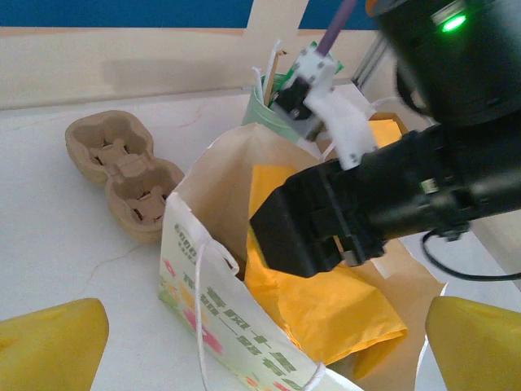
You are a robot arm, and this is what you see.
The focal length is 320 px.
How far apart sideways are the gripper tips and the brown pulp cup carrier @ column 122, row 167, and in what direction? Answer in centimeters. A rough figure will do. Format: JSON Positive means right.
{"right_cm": -19}
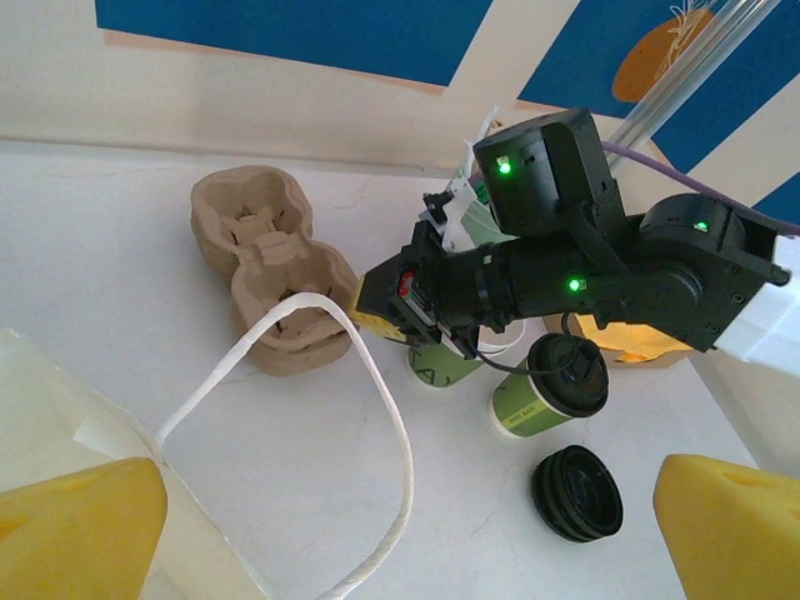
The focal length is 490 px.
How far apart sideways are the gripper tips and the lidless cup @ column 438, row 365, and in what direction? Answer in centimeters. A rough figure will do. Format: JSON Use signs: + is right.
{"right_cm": 3}
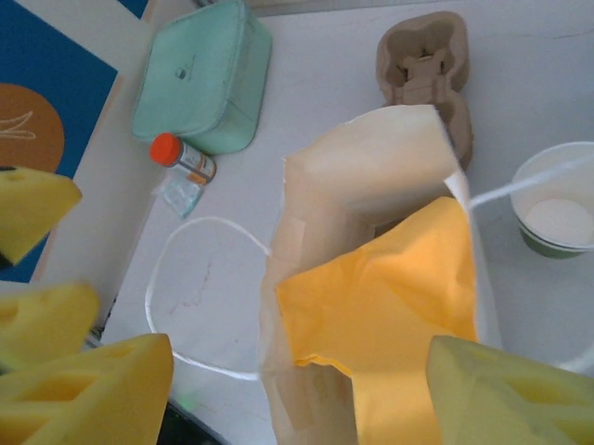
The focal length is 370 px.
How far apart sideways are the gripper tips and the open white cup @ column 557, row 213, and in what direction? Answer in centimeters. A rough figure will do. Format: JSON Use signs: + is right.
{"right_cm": 27}
